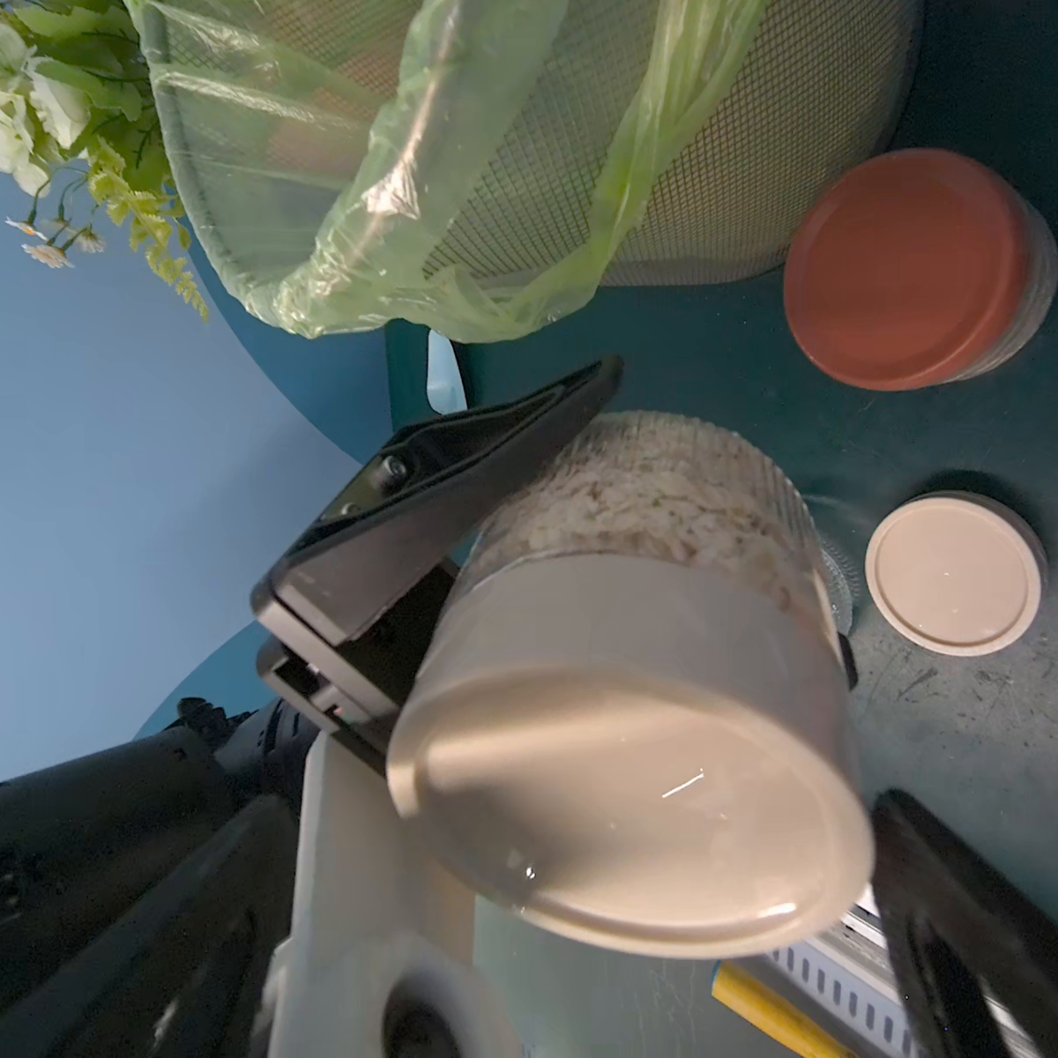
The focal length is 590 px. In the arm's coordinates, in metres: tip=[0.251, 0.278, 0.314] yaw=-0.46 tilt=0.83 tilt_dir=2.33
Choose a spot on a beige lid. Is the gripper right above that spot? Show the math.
Beige lid: pixel (954, 563)
Where the gripper would land: (599, 811)
Offset right in the picture ≈ -0.012 m (measured in the arm's xy plane; from this camera angle, the point appears right of the landing spot)
Offset up in the picture ≈ -0.025 m (measured in the arm's xy plane; from this camera angle, the point appears above the landing spot)
Picture right, in the arm's axes = (cos(yaw), sin(yaw)) = (cos(-0.46), sin(-0.46)) = (0.896, -0.444)
Picture up, in the arm's axes = (-sin(yaw), cos(yaw)) = (0.444, 0.896)
Move = offset right · picture right + offset up · picture up = -0.012 · (0.896, -0.444) + (-0.025) · (0.444, 0.896) = (-0.022, -0.017) m
New position = tip + move = (0.251, 0.278) + (-0.022, -0.017) = (0.229, 0.261) m
Distance to move = √((-0.022)² + (-0.017)²) = 0.028 m
Lined up (within 0.02 m)? 0.028 ≥ 0.02, so no
